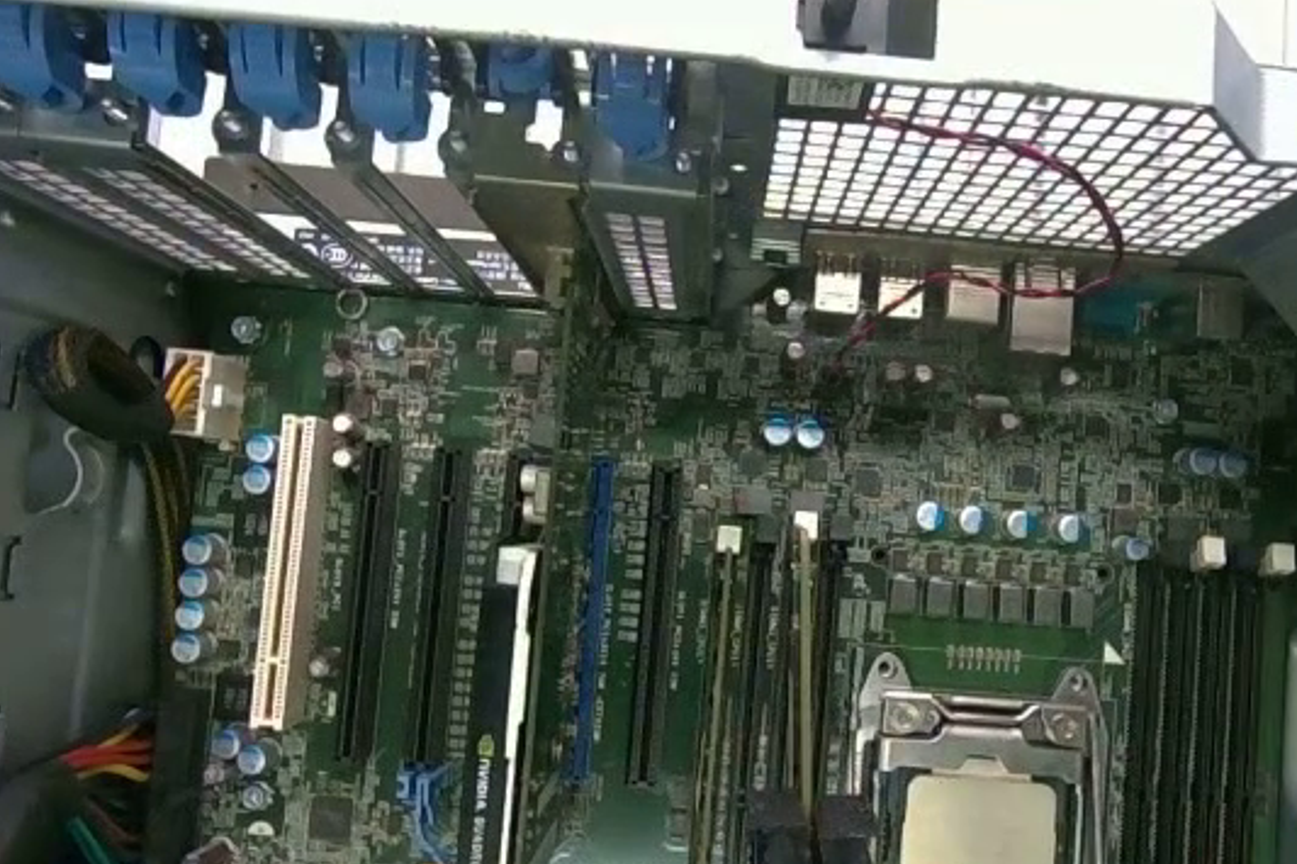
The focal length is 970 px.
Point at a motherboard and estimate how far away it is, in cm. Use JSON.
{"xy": [563, 585], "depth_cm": 22.4}
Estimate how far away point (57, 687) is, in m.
0.23
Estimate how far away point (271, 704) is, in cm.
26.0
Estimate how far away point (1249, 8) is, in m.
0.32
